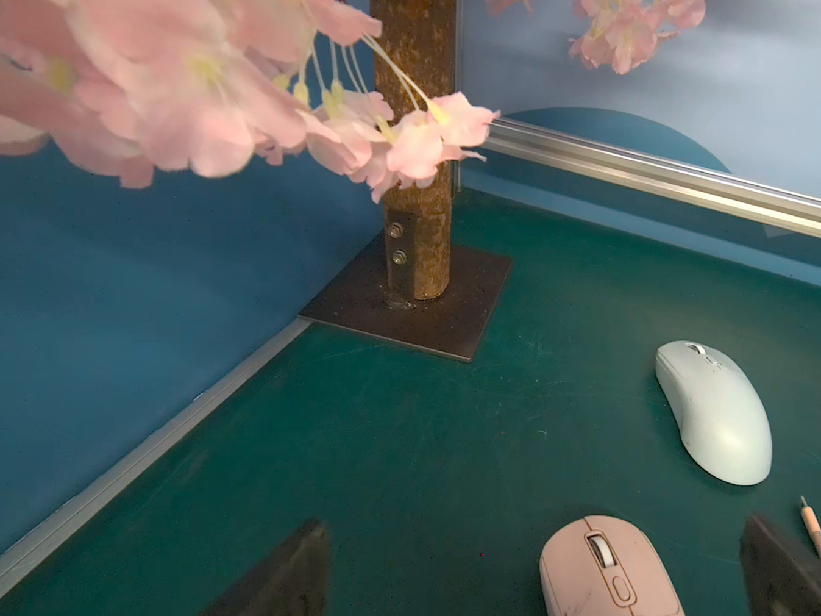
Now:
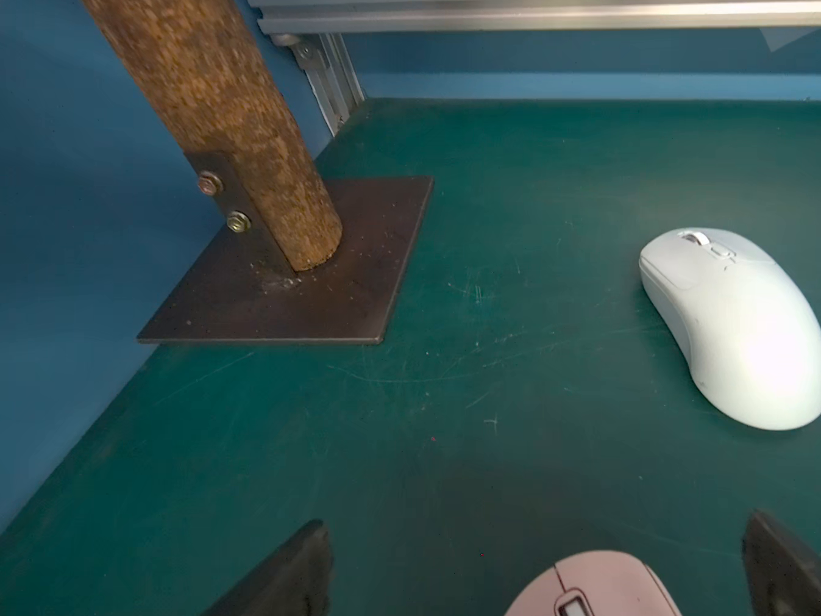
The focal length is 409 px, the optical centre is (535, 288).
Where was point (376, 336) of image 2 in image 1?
[468, 357]
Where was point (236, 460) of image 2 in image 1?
[367, 412]
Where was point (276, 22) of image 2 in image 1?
hidden
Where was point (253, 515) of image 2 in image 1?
[379, 449]
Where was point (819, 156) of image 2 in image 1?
[789, 318]
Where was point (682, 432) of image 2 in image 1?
[669, 471]
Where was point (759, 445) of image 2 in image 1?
[718, 492]
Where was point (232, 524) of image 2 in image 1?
[364, 451]
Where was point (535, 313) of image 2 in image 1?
[578, 371]
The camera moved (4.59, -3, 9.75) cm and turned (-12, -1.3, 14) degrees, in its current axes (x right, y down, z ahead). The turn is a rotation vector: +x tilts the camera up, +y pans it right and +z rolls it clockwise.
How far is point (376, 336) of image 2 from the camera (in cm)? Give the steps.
Same point in image 1: (468, 357)
Lens distortion: small
With the camera's turn undone = (468, 357) rotated by (12, 1.3, -14) degrees = (486, 284)
Disparity in x = 486 - 376 = 110 px
Pixels from centre = 486 - 535 = -49 px
Depth = (focal length · move right - pixels from centre · move ahead) / disparity = (409 · 4.59 - (-49) · 9.75) / 110 = (1877.31 - (-477.75)) / 110 = 2355.06 / 110 = 21.4 cm
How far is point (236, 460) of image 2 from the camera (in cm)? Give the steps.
Same point in image 1: (367, 412)
Lens distortion: small, but non-square pixels can throw off triangulation
Estimated depth ≈ 18.4 cm
